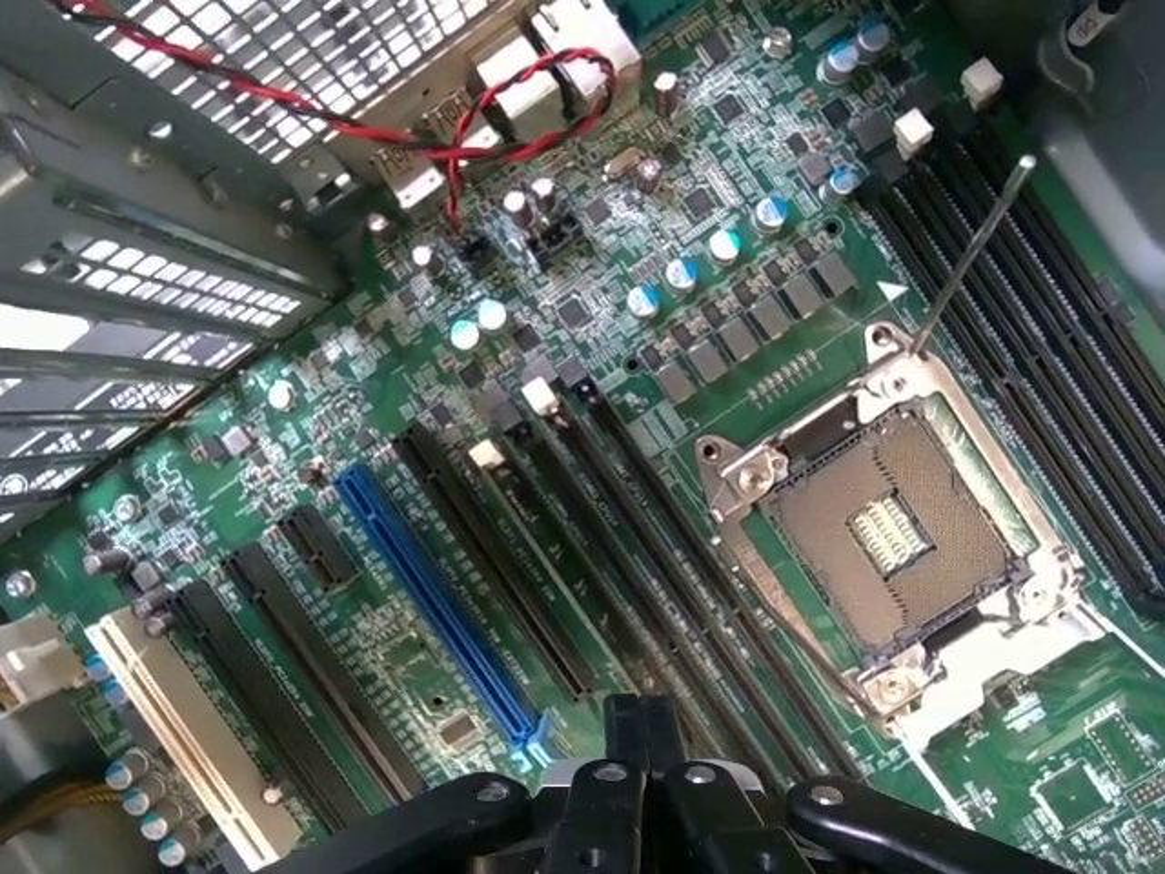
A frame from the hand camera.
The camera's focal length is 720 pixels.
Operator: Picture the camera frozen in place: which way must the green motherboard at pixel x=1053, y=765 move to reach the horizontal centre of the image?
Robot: left
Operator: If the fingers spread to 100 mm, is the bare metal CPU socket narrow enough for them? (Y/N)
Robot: Y
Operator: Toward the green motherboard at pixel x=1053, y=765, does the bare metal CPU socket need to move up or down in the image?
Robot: down
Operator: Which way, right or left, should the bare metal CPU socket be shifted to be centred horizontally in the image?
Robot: left
